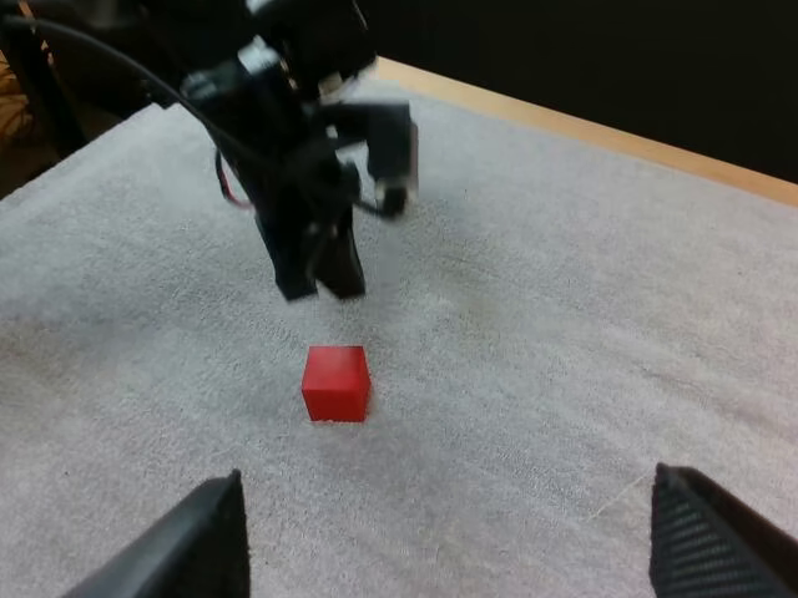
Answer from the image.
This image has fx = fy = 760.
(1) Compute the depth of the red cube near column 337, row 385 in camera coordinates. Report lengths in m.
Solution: about 0.514 m
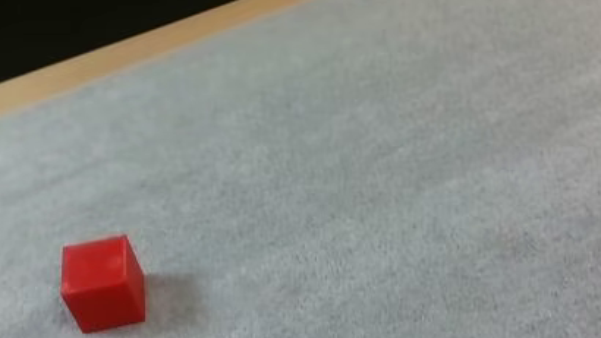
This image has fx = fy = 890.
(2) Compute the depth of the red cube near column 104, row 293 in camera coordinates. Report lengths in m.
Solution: about 0.507 m
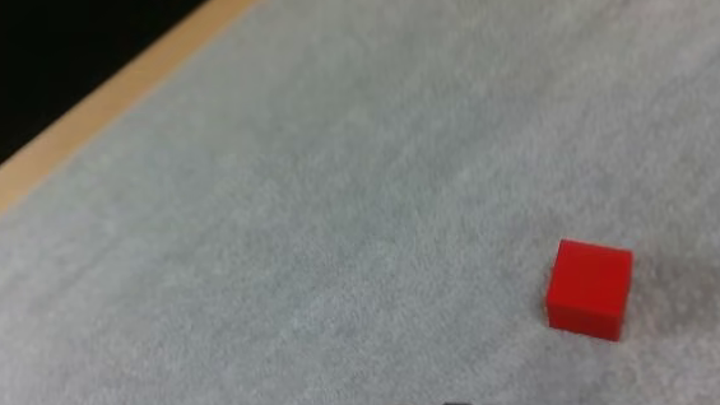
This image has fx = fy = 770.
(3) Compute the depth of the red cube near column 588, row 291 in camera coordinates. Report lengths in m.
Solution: about 0.411 m
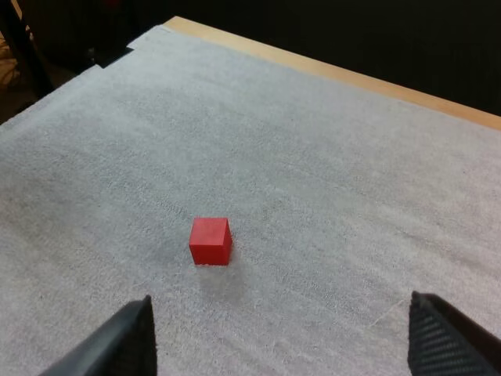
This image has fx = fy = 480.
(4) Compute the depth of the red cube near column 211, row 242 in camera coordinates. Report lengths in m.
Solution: about 0.514 m
